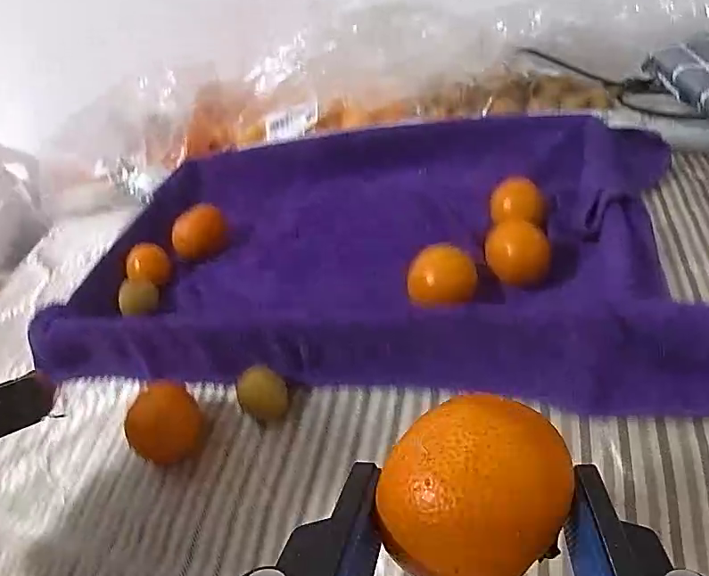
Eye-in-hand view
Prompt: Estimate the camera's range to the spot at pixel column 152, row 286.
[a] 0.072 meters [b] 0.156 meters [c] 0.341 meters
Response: c

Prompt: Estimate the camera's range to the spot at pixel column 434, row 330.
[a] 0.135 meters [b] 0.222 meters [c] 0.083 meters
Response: b

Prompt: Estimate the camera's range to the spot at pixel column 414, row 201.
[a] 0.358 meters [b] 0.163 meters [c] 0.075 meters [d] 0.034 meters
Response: a

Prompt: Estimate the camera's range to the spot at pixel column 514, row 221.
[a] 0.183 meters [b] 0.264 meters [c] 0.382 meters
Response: b

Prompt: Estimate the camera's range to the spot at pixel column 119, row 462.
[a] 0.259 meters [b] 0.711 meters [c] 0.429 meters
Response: a

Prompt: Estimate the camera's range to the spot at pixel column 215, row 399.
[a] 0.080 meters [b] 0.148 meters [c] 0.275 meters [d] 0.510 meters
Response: c

